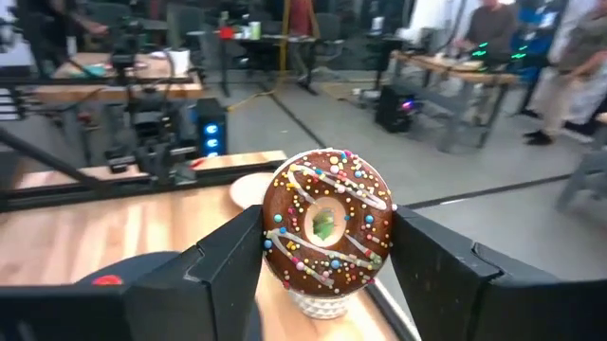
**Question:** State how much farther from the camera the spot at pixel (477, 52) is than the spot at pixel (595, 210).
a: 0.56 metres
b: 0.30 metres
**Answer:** a

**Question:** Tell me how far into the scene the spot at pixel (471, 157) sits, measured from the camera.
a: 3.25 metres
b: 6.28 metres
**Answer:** a

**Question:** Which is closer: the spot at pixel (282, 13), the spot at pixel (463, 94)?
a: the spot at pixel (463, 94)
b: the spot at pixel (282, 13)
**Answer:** a

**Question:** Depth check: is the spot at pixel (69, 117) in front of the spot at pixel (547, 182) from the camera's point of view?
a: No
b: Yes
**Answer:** b

